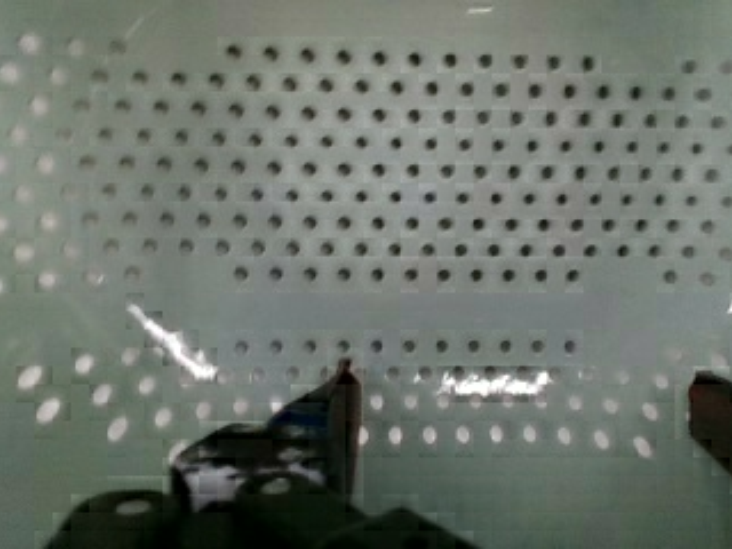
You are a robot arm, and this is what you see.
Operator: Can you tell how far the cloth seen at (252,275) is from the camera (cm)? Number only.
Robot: No cloth in view
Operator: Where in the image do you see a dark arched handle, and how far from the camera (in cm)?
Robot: Dark arched handle not found
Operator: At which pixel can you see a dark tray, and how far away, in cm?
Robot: Not found
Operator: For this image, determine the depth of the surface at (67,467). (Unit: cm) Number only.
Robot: 18.0
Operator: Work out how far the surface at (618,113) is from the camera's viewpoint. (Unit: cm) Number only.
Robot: 18.0
